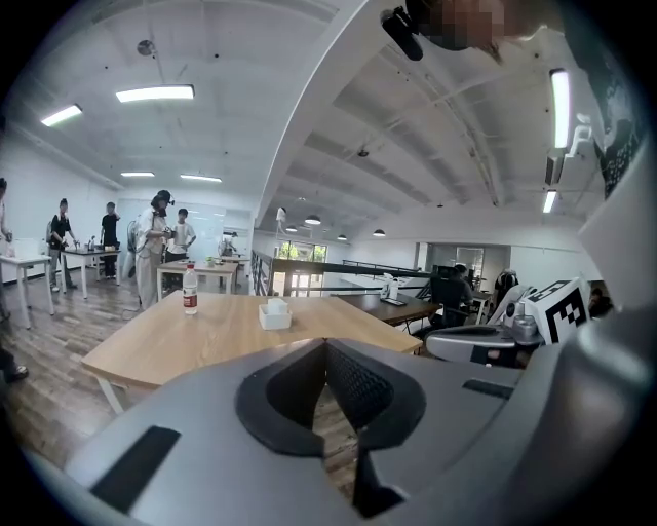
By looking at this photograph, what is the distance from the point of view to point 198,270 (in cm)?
156.0

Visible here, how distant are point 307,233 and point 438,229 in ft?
16.035

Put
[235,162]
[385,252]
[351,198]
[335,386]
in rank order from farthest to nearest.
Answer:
[385,252] → [351,198] → [235,162] → [335,386]

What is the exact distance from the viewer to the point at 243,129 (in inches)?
97.52

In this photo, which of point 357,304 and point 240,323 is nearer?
point 240,323

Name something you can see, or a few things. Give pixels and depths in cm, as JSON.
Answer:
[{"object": "holder", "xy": [275, 313], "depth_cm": 61.5}]

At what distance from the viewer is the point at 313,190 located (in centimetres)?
502.0

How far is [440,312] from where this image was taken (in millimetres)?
1802

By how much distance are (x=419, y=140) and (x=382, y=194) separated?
2.620 m

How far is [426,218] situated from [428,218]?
7.6cm

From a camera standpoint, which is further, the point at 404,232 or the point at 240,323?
the point at 404,232

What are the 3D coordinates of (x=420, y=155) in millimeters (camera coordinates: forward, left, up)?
(2712, -2037, 2387)

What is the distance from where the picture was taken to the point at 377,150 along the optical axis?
107.54 inches

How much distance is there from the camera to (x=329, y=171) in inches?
155.59

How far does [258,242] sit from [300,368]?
6084mm

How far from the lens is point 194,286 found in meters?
0.552

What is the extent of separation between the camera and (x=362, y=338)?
617 mm

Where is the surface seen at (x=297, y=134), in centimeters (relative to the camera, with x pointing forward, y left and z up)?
(115.9, 28.0, 118.5)
